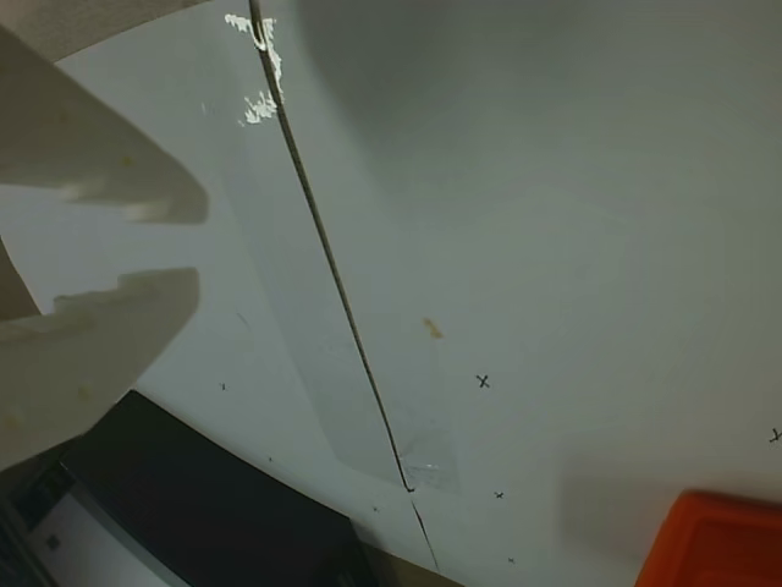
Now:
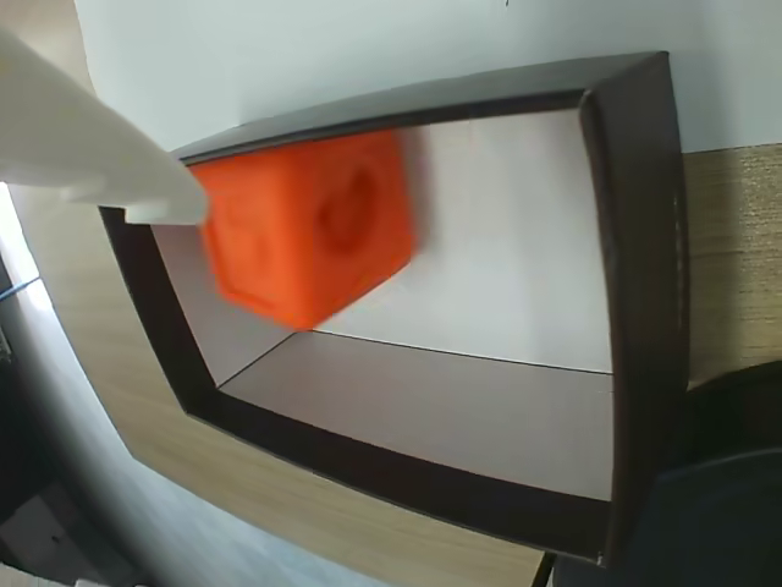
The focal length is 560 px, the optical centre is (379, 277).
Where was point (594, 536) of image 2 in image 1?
on the gripper
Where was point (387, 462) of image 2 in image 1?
out of view
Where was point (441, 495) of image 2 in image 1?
out of view
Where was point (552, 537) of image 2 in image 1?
on the gripper
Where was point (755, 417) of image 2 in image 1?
out of view
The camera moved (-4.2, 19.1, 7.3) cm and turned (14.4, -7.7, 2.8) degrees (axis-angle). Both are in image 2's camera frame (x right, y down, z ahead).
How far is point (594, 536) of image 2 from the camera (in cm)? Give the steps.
In image 1: it moves with the camera, so can't triangulate
Depth ≈ 9.5 cm
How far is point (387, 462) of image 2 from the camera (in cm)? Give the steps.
In image 1: out of view, so can't triangulate
Depth ≈ 13.8 cm
